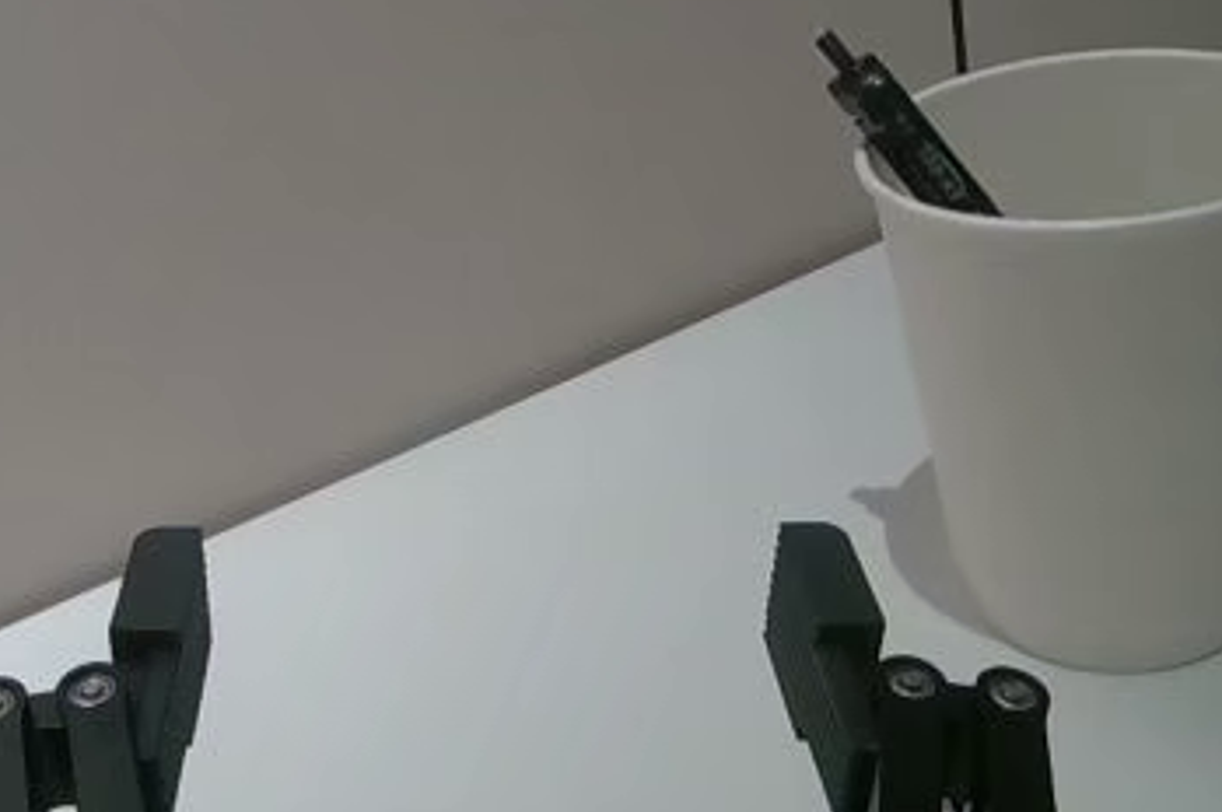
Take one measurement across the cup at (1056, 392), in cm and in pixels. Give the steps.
Physical span ≈ 13.1 cm
Endpoints: (1010, 639), (1122, 51)
Span in pixels = √((1122 − 1010)² + (639 − 51)²) = 599 px
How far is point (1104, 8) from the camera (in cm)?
51.1
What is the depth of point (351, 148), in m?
0.408
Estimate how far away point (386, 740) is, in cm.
32.6
